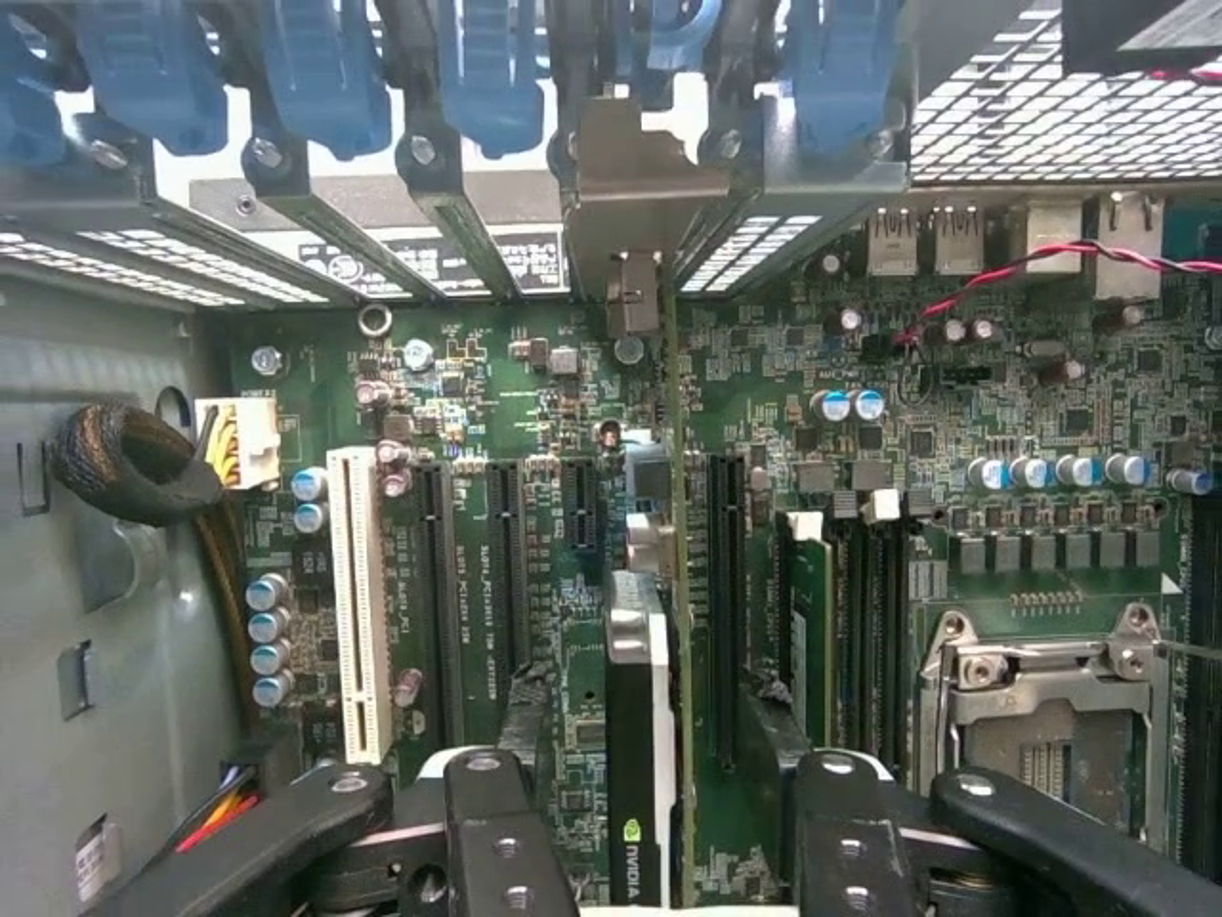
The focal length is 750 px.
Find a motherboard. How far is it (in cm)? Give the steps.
Position in the image: (930, 564)
Edges: (260, 624), (1190, 544)
Apparent span = sqrt((1190 - 260)^2 + (624 - 544)^2) = 933 px
Actual span: about 26.9 cm
Depth = focal length * actual span / apparent span = 750 * 26.9 / 933 = 21.6 cm
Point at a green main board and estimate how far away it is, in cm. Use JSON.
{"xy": [753, 358], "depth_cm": 21.1}
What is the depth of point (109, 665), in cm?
16.3
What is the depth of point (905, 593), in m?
0.215
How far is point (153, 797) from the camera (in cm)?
17.7
